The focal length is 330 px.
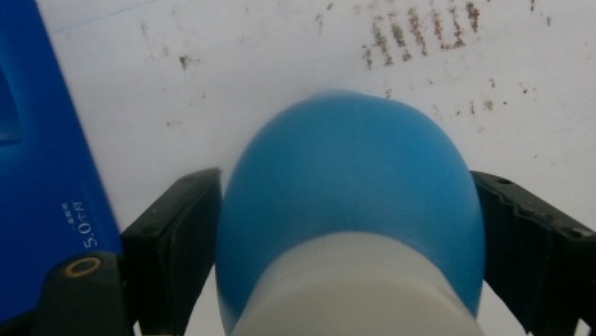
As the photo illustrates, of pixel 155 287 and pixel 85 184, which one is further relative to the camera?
pixel 85 184

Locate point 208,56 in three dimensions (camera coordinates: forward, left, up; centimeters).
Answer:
(21.4, 5.7, 7.2)

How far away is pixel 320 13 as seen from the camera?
0.664 feet

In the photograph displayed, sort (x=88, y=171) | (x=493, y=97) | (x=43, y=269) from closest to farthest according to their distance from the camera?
(x=43, y=269) → (x=493, y=97) → (x=88, y=171)

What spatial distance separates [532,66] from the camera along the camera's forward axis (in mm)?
198

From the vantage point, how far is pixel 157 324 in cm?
7.4

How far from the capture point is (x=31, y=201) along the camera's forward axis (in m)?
0.18

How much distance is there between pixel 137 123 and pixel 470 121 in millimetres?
219

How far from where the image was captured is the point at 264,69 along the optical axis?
8.36 inches

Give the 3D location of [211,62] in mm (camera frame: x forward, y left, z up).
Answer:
(214, 56, 68)

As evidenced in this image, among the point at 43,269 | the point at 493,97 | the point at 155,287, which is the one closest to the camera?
the point at 155,287

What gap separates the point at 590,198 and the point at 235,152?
23.5 cm

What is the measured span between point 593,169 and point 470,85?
98 millimetres

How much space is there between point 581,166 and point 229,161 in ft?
0.75

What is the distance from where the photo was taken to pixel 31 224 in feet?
0.59

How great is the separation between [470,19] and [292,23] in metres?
0.11

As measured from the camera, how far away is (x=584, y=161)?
0.21 metres

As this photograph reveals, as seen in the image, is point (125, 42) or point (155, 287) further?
point (125, 42)

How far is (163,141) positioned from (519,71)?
0.23 m

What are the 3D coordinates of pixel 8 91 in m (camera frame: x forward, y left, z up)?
(0.183, 0.157, 0.042)

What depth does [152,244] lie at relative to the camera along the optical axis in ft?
0.22

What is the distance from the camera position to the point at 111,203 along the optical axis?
0.24 metres

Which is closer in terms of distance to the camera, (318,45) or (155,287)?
(155,287)
